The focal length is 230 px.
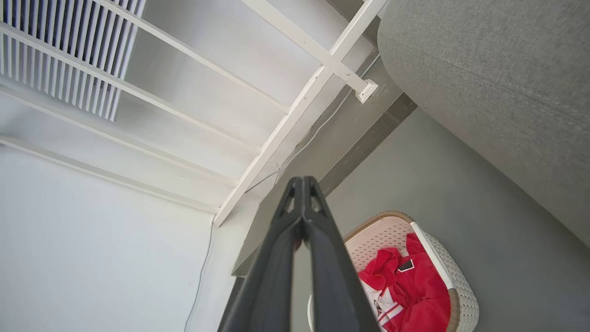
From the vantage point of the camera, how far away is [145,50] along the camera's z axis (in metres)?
0.82

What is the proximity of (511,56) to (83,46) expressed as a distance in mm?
905

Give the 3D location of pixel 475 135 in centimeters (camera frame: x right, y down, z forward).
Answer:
(20.9, -3.3, 25.5)

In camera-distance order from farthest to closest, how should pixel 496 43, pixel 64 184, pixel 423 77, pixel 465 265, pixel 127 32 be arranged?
1. pixel 64 184
2. pixel 127 32
3. pixel 465 265
4. pixel 423 77
5. pixel 496 43

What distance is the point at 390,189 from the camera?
619 millimetres

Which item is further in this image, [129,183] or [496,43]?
[129,183]

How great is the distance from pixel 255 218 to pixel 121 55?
0.84 meters

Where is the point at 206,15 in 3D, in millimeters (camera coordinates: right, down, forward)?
(-316, -533, 788)

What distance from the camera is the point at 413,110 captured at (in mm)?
658

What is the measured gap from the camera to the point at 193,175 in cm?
102.9

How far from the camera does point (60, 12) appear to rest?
53.8cm

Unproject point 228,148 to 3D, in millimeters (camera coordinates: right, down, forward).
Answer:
(-324, -78, 1101)

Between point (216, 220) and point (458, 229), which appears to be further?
point (216, 220)

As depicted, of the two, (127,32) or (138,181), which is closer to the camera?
(127,32)

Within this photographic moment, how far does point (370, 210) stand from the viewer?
0.64 metres

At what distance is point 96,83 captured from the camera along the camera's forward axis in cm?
66.4

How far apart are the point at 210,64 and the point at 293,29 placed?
262 mm

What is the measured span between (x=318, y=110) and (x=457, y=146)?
61.3 cm

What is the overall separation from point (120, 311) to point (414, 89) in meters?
1.25

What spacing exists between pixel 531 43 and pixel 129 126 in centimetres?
115.0

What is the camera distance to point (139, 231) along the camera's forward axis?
2.995ft

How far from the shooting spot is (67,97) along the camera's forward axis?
67.6cm

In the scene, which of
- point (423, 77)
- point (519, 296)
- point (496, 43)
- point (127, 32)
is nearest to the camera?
point (496, 43)
